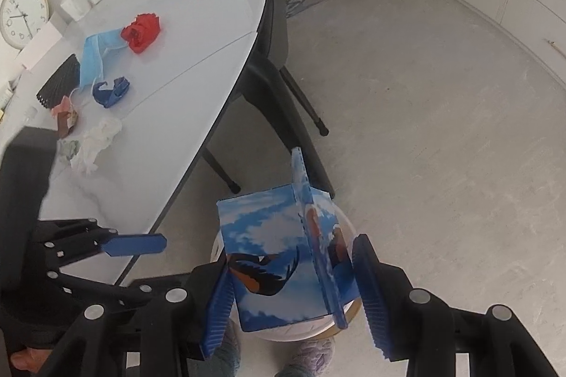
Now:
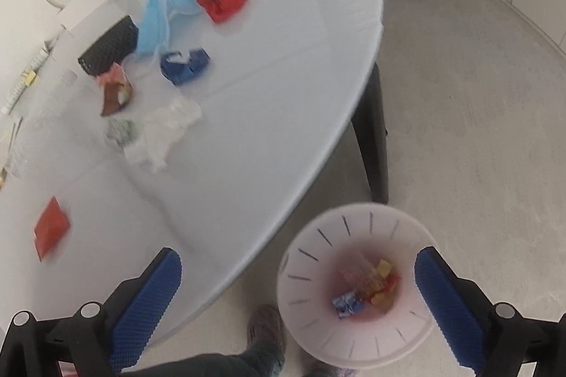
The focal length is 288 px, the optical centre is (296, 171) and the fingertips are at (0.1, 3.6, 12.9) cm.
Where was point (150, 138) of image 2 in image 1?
[85, 149]
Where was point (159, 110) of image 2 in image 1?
[93, 128]
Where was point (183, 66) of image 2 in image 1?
[110, 92]
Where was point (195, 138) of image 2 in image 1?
[120, 147]
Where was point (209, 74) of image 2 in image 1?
[130, 96]
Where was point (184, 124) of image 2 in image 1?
[110, 136]
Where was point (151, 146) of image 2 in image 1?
[86, 155]
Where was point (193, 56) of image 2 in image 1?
[116, 83]
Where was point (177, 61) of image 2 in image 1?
[105, 89]
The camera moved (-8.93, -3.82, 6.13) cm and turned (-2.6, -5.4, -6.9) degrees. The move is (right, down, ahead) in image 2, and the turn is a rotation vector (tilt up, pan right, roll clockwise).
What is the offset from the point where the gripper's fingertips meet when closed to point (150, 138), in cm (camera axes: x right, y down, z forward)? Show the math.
Match in image 1: (85, 149)
Lens distortion: too large to triangulate
Depth ≈ 25.6 cm
Right of the camera ≈ -14.3 cm
Down from the camera ≈ -3.2 cm
Offset = (right, down, depth) - fingertips = (-14.3, -3.2, 25.6) - (0.1, 3.6, 12.9) = (-14.4, -6.8, 12.7) cm
Would the fingertips close on that exact spot? no
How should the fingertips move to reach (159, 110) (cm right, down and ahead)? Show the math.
Match in image 1: (93, 128)
Lens distortion: too large to triangulate
Depth ≈ 26.6 cm
Right of the camera ≈ -14.0 cm
Down from the camera ≈ -6.2 cm
Offset = (right, down, depth) - fingertips = (-14.0, -6.2, 26.6) - (0.1, 3.6, 12.9) = (-14.1, -9.8, 13.7) cm
Would the fingertips close on that exact spot? no
